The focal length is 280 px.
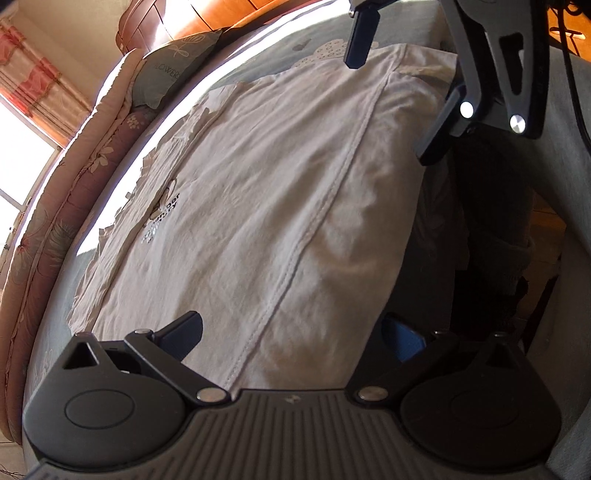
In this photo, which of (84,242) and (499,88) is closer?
(499,88)

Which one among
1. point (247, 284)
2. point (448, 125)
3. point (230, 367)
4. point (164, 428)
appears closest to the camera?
point (164, 428)

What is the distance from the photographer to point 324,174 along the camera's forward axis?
0.18 m

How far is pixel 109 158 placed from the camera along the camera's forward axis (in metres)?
0.81

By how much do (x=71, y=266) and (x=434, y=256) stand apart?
81.1cm

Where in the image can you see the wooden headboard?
(236, 14)

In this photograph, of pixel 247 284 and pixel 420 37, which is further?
pixel 420 37

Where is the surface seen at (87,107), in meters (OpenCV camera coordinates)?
(-1.812, -1.252, 1.672)

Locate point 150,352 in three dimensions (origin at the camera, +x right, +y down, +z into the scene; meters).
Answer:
(-0.047, 0.034, 0.078)

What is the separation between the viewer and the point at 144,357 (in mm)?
75

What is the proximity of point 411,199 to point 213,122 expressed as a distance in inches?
12.63

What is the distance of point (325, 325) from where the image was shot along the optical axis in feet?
0.43

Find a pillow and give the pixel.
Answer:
(173,70)

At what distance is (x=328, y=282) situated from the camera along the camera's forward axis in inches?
5.51

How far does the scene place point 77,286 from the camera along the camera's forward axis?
0.43 metres

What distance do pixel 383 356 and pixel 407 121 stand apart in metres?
0.15

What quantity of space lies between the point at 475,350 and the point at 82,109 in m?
2.79

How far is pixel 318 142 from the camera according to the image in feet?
0.65

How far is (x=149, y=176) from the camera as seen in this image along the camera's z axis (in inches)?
16.55
